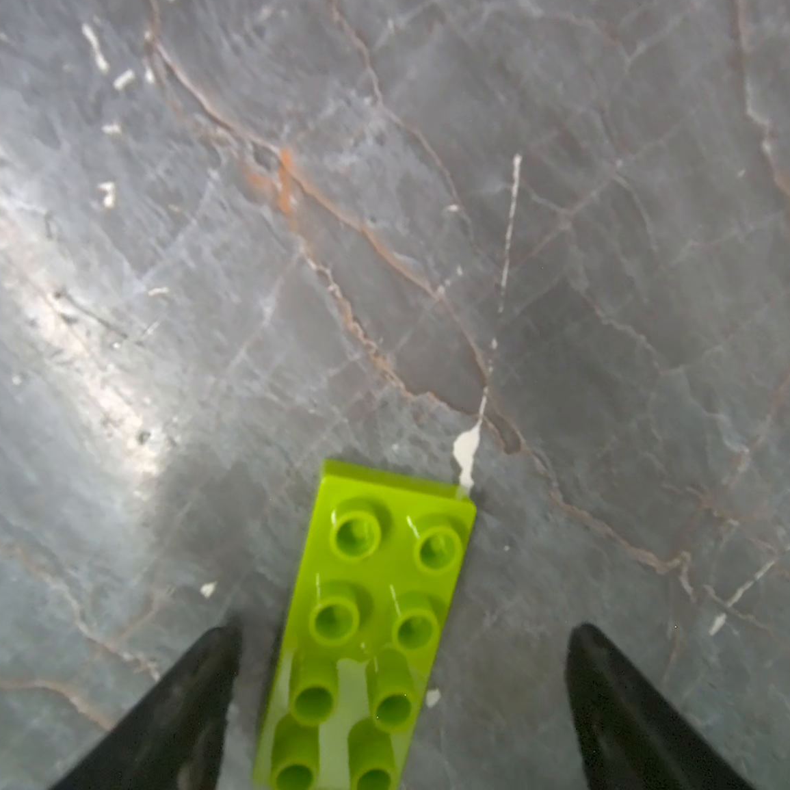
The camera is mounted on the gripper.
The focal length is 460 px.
<question>how far is the hand from the long lime brick @ x=373, y=623 at the finger tips
(Unit: millimetres)</question>
<answer>9 millimetres</answer>
